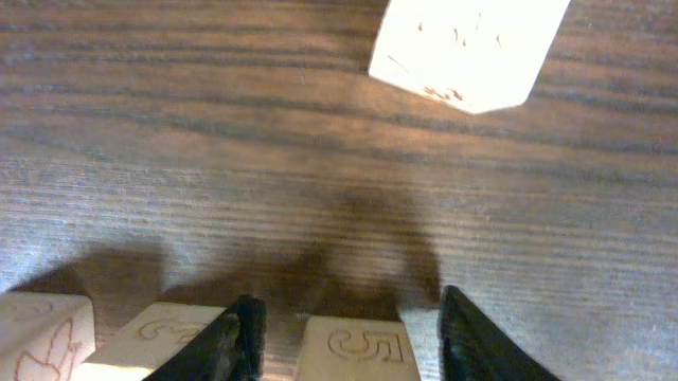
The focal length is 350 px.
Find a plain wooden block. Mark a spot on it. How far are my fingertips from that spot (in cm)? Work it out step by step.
Where the fingertips would meet: at (335, 312), depth ≈ 9.5 cm
Plain wooden block: at (356, 349), depth ≈ 8.7 cm
Forward = object depth − fingertip depth = 8.7 − 9.5 = -0.8 cm
Right of the fingertips ≈ 0.5 cm
Down from the fingertips ≈ 0.7 cm
Distance = √(forward² + right² + down²) = √((-0.8)² + 0.5² + 0.7²) = 1.2 cm
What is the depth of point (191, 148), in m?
0.100
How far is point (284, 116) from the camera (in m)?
0.097
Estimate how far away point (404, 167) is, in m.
0.098
